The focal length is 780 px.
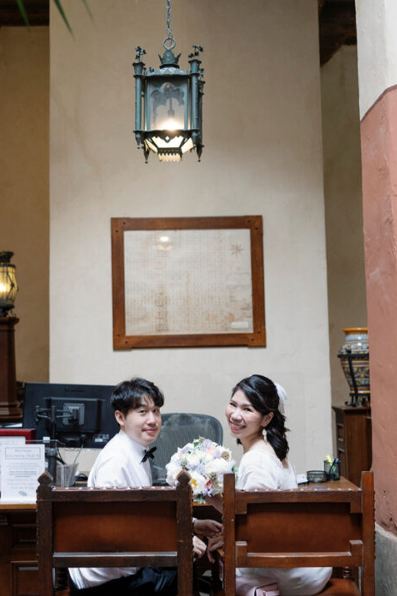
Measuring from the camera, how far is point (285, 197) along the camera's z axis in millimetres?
6036

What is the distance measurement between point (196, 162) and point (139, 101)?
76.1 inches

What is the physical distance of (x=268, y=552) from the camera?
259 cm

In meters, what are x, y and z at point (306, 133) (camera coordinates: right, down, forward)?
(0.85, -1.29, 6.10)

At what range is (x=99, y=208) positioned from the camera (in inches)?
235

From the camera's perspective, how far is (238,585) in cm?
282

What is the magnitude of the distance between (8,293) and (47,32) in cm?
427

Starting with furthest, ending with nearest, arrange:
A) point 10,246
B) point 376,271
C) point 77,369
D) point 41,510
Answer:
1. point 10,246
2. point 77,369
3. point 376,271
4. point 41,510

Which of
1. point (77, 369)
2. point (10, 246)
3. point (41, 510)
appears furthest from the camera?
point (10, 246)

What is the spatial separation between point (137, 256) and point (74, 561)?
3582 mm

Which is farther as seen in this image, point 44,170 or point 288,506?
point 44,170

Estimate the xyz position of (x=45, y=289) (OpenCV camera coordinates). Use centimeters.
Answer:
(-181, -10, 924)

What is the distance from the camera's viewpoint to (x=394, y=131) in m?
3.68

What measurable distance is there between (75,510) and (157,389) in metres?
0.75

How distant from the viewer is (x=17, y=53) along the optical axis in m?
9.33

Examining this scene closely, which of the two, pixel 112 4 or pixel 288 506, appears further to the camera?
pixel 112 4

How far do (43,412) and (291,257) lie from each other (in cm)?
268

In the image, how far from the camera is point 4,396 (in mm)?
6425

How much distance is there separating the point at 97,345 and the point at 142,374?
1.33 feet

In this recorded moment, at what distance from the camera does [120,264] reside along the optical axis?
19.3 ft

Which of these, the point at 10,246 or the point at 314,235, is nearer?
the point at 314,235

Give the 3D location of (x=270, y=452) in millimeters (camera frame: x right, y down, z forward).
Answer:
(289, 617, 3118)

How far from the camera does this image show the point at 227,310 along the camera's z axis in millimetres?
5901
